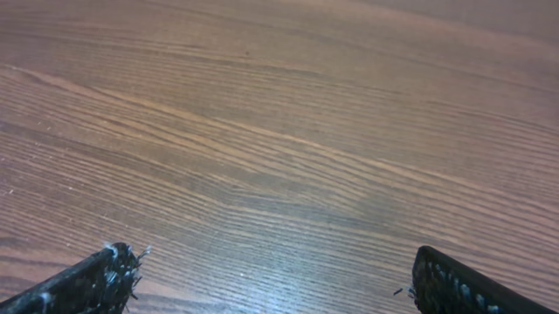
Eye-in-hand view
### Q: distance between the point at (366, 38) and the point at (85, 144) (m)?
0.393 m.

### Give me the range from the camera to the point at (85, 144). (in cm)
26.0 cm.

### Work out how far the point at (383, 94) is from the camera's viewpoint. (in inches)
13.6 in.

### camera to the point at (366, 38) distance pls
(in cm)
42.9 cm.

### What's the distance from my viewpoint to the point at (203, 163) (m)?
0.257 m.

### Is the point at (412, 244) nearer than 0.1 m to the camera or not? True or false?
False.

